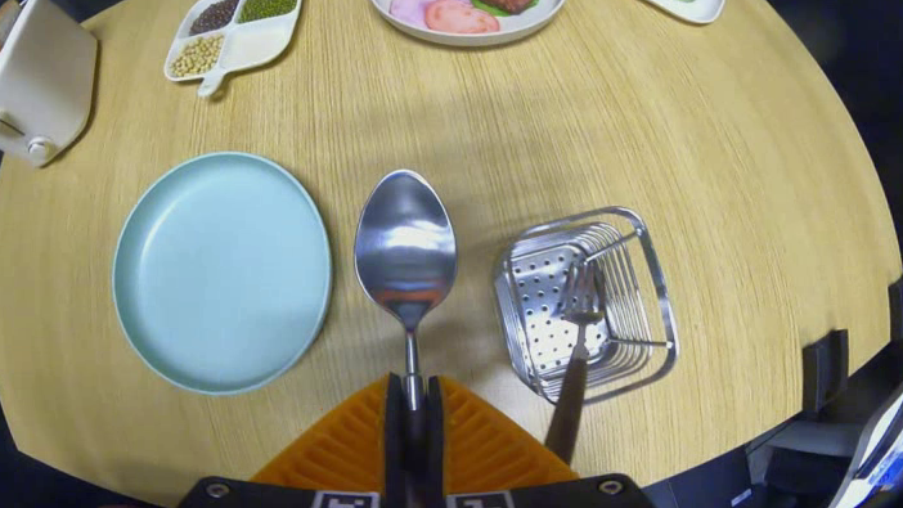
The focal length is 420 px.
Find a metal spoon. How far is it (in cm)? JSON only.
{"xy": [401, 241], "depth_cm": 14.9}
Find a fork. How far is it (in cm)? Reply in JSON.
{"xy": [579, 305], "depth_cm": 27.2}
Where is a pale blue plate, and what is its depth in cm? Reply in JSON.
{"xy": [225, 247], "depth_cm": 31.4}
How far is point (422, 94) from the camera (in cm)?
34.9
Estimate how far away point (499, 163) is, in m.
0.32
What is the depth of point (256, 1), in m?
0.41
